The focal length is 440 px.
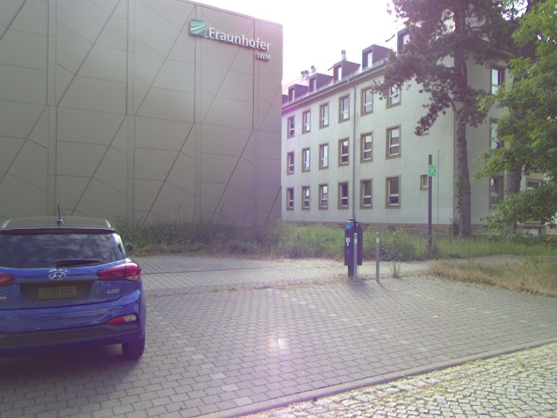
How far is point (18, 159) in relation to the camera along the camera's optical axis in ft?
52.0

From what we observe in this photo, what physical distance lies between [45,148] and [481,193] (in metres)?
24.4

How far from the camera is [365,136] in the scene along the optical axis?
35145 mm

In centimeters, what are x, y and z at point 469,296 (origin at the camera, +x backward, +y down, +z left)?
(-834, 162, -369)

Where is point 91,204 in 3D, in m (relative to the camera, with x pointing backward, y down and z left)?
(-16.97, -0.16, 7.10)

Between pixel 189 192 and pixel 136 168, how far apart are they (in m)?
2.30

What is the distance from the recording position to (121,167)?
1749cm

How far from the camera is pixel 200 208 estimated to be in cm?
1897

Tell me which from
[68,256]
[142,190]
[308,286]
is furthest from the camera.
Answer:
[142,190]

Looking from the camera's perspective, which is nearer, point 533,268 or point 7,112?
point 533,268

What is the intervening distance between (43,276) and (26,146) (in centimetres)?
1389

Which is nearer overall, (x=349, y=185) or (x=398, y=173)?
(x=398, y=173)

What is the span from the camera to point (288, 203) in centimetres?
4433

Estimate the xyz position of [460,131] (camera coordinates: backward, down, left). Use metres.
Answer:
(-22.51, -3.85, -9.43)

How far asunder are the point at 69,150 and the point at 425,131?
20978 mm

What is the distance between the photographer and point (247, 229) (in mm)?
16069

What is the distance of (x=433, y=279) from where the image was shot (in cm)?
1022

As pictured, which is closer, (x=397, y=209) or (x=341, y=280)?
(x=341, y=280)

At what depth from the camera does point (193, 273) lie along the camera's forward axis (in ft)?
33.7

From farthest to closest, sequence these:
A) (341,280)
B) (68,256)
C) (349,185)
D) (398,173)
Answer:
(349,185)
(398,173)
(341,280)
(68,256)

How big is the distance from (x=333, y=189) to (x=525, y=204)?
86.7ft

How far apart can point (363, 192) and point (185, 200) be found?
1855 centimetres

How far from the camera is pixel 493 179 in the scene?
29.0 metres
